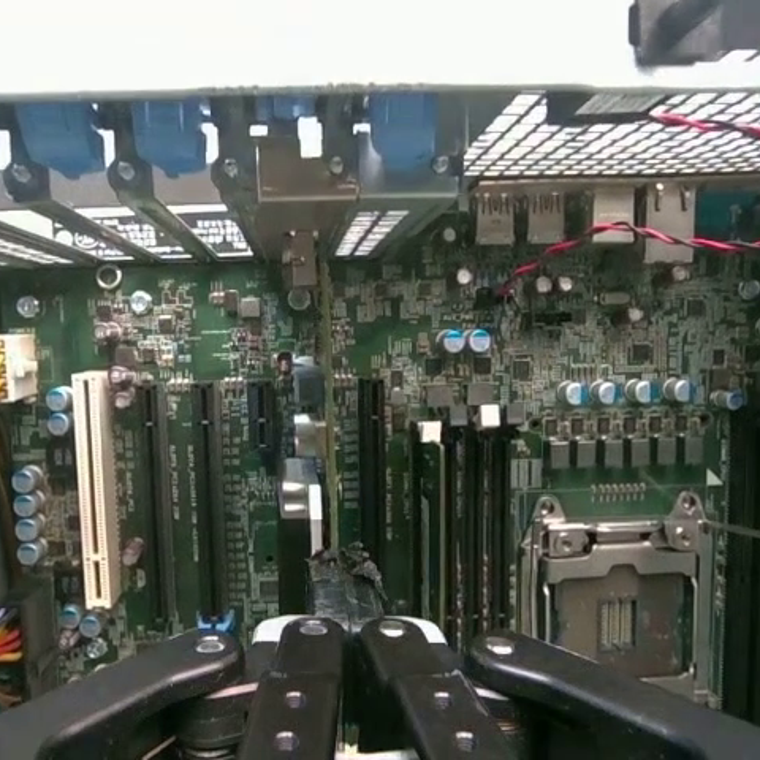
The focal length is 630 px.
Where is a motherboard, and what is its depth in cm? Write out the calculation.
Position in the image: (507, 439)
Endpoints: (13, 436), (728, 464)
Size in the image = √((728 - 13)² + (464 - 436)²) = 716 px
Physical size ≈ 27.4 cm
Distance = focal length · physical size / size in the image = 630 · 27.4 / 716 = 24.1 cm
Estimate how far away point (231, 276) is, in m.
0.230
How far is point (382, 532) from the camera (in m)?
0.236
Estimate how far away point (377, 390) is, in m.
0.229
